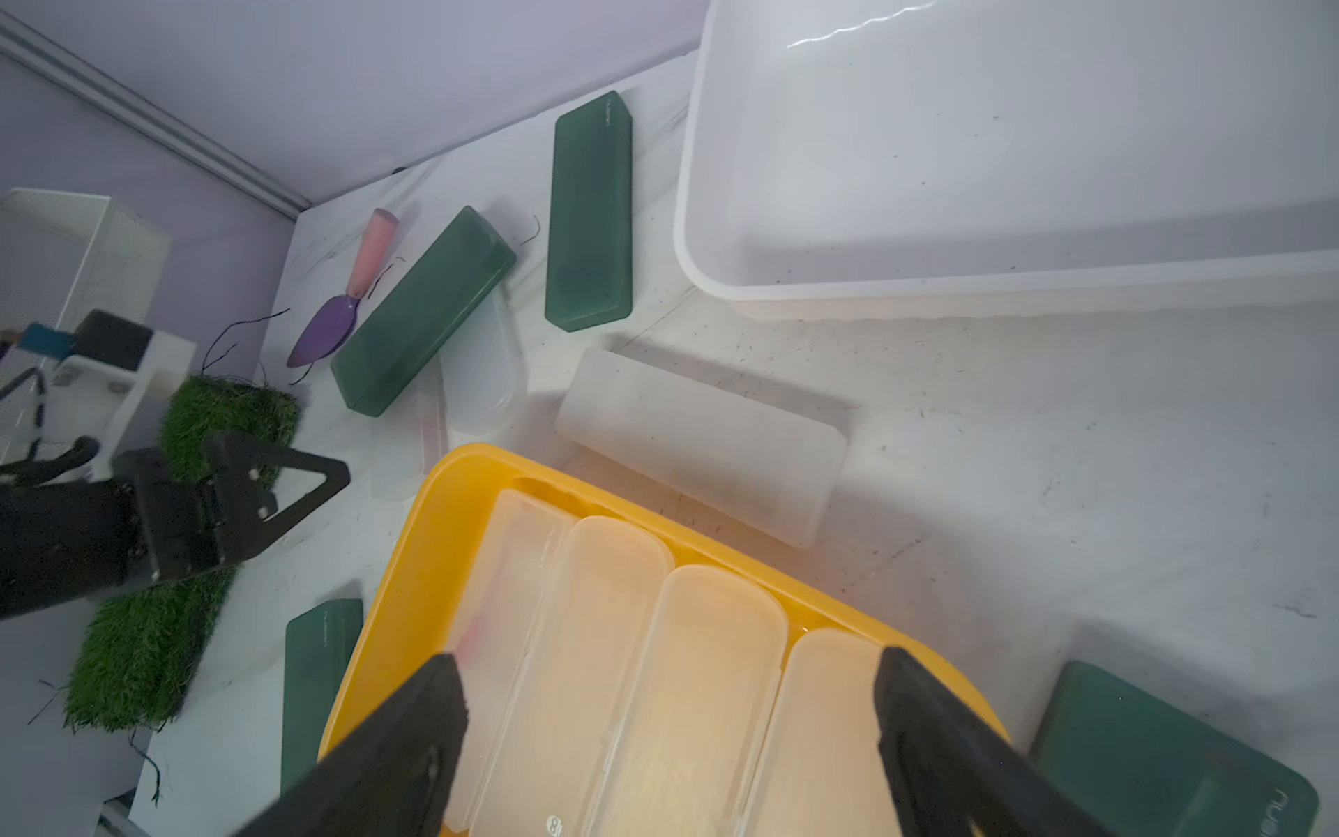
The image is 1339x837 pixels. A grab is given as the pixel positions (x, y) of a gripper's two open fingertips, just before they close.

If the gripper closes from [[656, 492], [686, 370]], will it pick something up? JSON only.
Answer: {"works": true}

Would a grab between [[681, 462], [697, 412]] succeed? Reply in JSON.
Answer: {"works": false, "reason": "too_narrow"}

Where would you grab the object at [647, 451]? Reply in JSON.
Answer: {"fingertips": [[665, 501], [712, 375]]}

